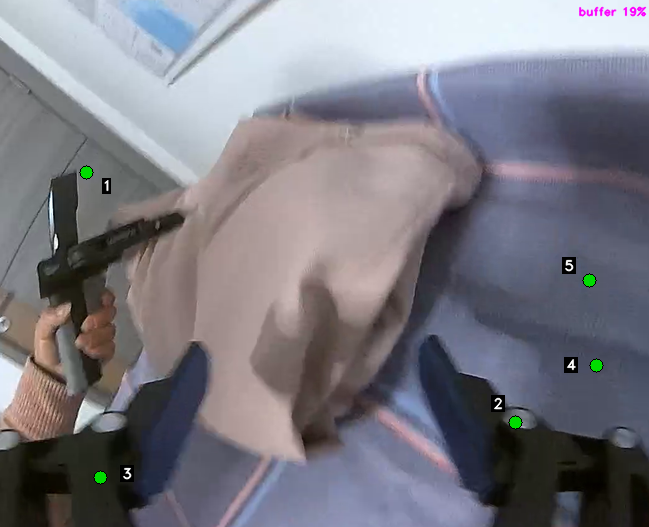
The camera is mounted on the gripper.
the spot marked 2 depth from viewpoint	71 millimetres
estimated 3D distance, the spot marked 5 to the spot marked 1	1435 millimetres
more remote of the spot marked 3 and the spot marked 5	The spot marked 5
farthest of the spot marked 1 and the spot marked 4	The spot marked 1
